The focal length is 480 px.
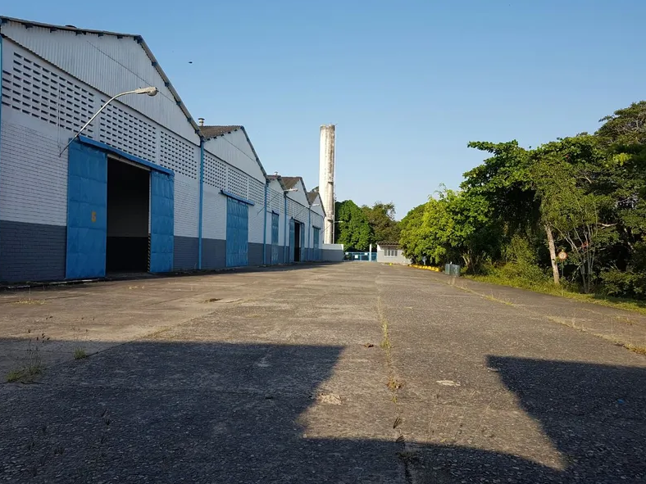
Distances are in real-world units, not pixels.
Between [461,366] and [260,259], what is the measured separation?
33.4 metres

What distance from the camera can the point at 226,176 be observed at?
29.9 meters

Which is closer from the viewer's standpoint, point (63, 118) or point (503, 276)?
point (63, 118)

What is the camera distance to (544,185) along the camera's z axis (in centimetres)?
1967

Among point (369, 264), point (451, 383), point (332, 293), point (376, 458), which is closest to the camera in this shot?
point (376, 458)

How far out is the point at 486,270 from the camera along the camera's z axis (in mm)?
31825

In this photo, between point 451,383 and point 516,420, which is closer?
point 516,420

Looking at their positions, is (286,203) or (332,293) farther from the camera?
(286,203)

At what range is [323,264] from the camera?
5136 cm

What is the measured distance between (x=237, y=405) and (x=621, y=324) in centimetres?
842

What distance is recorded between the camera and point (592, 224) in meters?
18.4

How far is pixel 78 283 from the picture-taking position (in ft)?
48.4

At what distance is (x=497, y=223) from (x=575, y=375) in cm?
2197

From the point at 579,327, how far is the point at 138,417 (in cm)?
766

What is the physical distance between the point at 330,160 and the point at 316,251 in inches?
590

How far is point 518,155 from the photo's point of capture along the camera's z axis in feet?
70.5

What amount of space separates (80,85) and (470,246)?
27.5 meters

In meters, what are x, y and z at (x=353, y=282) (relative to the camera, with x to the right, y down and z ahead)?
(1.28, 1.67, 20.14)

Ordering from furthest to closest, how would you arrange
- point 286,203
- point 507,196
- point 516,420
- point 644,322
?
point 286,203, point 507,196, point 644,322, point 516,420

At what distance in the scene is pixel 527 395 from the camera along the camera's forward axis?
3.89m

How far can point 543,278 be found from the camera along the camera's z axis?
852 inches

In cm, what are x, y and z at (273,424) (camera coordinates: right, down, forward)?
(-31, 113, 300)

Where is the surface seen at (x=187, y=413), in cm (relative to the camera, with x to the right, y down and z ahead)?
(-89, 112, 316)
